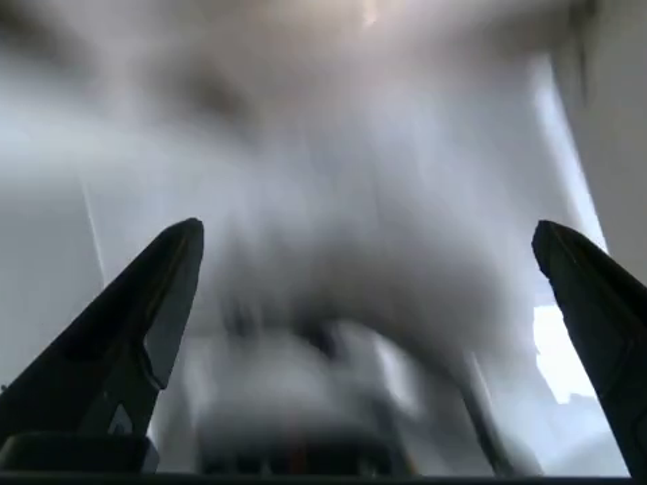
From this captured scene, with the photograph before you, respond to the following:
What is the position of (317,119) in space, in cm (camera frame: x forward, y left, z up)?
(72.1, 0.9, 20.1)

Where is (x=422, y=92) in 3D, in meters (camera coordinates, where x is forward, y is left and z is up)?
(0.634, -0.144, 0.218)

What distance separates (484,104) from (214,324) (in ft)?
2.03

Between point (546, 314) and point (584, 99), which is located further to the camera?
point (546, 314)

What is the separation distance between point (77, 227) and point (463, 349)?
28.39 inches

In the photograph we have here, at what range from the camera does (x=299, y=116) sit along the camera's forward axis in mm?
713

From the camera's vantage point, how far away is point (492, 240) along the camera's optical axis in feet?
2.26

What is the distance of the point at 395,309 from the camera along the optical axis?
756 millimetres

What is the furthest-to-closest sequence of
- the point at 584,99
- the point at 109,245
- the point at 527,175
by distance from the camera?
the point at 109,245, the point at 527,175, the point at 584,99

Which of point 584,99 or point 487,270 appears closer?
point 584,99

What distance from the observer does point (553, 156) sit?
2.091 feet

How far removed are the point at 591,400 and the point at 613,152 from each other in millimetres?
470

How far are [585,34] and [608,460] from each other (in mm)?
698

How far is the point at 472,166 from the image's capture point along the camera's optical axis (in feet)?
2.21

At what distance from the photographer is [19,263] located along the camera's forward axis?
2.335ft

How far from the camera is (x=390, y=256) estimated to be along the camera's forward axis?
0.74 meters

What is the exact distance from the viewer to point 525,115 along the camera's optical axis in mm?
635

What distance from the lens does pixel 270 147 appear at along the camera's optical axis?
74.9 cm

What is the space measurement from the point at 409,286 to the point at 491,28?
15.78 inches

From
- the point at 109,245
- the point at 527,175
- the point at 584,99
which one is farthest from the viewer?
the point at 109,245

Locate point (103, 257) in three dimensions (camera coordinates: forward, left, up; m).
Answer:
(0.869, 0.425, -0.030)

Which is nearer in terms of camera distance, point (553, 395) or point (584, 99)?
point (584, 99)

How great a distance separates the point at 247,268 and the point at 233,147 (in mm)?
219
